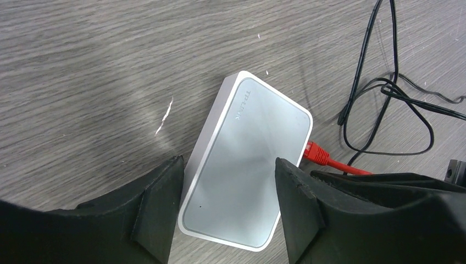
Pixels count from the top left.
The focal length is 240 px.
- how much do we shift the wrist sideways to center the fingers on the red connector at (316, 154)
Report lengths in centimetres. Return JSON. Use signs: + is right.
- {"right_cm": 6.7}
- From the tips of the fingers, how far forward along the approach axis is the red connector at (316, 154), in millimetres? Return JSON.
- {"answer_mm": 24}
